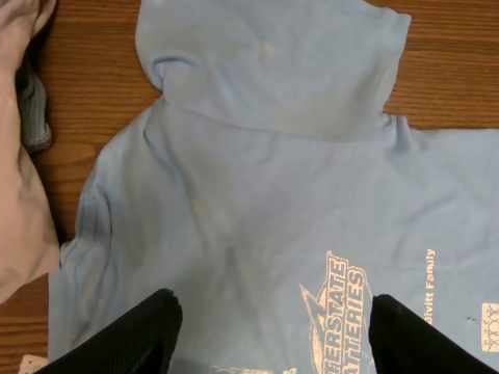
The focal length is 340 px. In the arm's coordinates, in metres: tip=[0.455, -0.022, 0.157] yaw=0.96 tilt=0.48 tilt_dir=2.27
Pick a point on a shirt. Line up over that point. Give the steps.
Shirt: pixel (285, 197)
Spot straight below the gripper: (245, 234)
Gap right in the image ≈ 0.030 m
Gap up in the image ≈ 0.028 m
Image right, in the arm's axes = (cos(yaw), sin(yaw)) = (cos(0.96), sin(0.96)) = (0.574, 0.819)
Image up, in the arm's axes = (-sin(yaw), cos(yaw)) = (-0.819, 0.574)
Move = gap right · image right + gap up · image up = 0.030 · (0.574, 0.819) + 0.028 · (-0.819, 0.574) = (-0.006, 0.041) m
New position = tip + move = (0.455, -0.022) + (-0.006, 0.041) = (0.449, 0.019) m
Distance to move = √((-0.006)² + 0.041²) = 0.041 m
Lined up before moving (within 0.02 m)? 0.041 ≥ 0.02, so no
